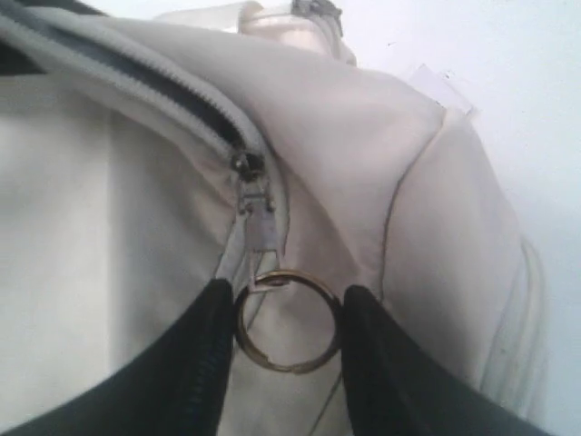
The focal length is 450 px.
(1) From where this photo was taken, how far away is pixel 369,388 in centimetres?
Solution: 7.2cm from the camera.
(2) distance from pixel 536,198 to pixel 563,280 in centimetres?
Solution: The distance is about 5.4cm.
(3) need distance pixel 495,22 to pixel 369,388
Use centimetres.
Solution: Around 33.6cm, point to point.
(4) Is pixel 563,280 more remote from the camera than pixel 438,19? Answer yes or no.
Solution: No
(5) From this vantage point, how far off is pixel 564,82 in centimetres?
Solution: Looks like 31.8cm.
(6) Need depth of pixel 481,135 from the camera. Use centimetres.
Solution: Pixel 481,135 sits about 31.2cm away.
